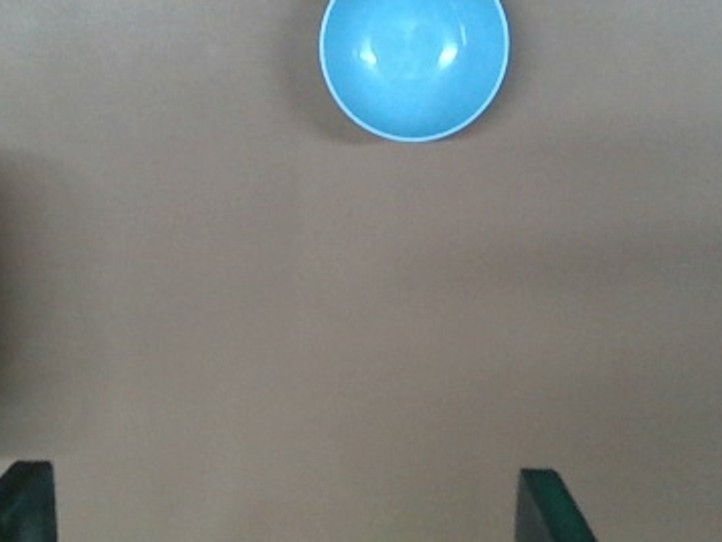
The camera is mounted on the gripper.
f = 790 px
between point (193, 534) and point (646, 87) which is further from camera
point (193, 534)

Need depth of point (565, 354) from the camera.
67.7 centimeters

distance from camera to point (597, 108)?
61.9 centimeters

